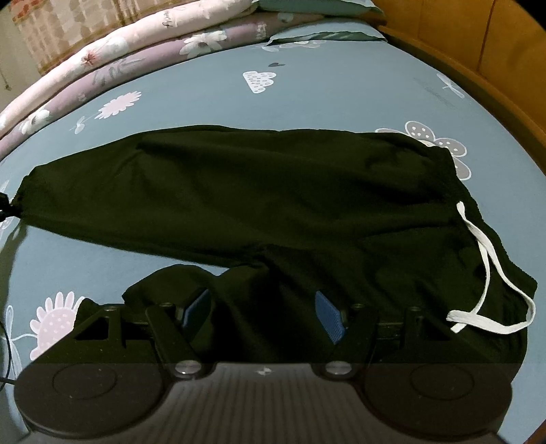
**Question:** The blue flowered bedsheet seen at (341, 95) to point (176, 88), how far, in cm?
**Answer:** 39.1

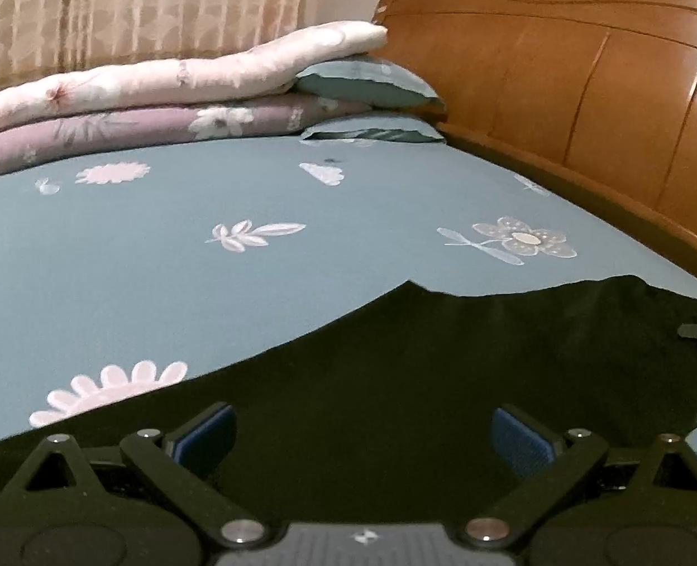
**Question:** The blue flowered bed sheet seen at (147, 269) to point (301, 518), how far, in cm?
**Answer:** 31.4

